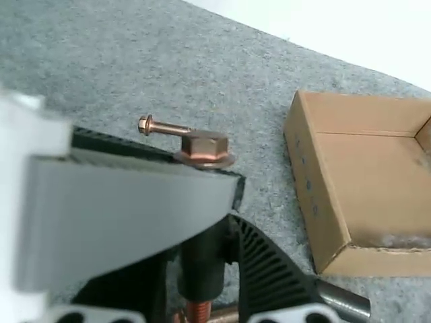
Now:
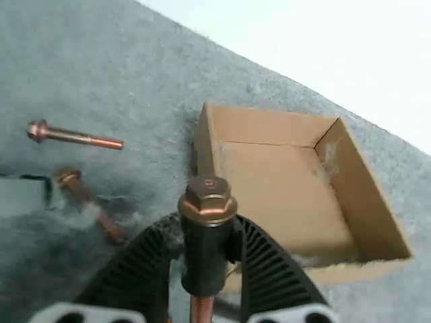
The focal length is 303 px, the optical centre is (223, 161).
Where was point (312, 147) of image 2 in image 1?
[412, 137]
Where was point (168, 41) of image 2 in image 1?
[250, 46]
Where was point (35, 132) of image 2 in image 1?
[144, 126]
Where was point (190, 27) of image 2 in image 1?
[270, 32]
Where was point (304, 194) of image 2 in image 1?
[409, 185]
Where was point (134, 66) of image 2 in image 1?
[221, 69]
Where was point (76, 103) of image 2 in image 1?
[174, 102]
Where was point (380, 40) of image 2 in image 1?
out of view
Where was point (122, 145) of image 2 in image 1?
hidden
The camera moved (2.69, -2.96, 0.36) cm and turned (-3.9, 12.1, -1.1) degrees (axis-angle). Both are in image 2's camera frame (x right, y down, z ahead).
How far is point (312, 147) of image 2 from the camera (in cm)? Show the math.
In image 1: (412, 137)
Lens distortion: small
Corrected for the turn = (412, 137) rotated by (3.9, -12.1, 1.1) degrees = (334, 122)
Shift in y = 122 - 147 = -25 px
Pixels from centre = 122 - 161 = -39 px
Depth = (focal length × move down - pixels from centre × move ahead) / shift = (303 × (-2.96) - (-39) × 0.36) / (-25) = (-896.88 - (-14.04)) / (-25) = -882.84 / (-25) = 35.3 cm
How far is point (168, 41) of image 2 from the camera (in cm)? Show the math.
In image 1: (250, 46)
Lens distortion: small
Corrected for the turn = (250, 46) rotated by (3.9, -12.1, 1.1) degrees = (188, 21)
Shift in x = 188 - 168 = 20 px
Pixels from centre = 188 - 223 = -35 px
Depth = (focal length × move right - pixels from centre × move ahead) / shift = (303 × 2.69 - (-35) × 0.36) / 20 = (815.07 - (-12.6)) / 20 = 827.67 / 20 = 41.4 cm
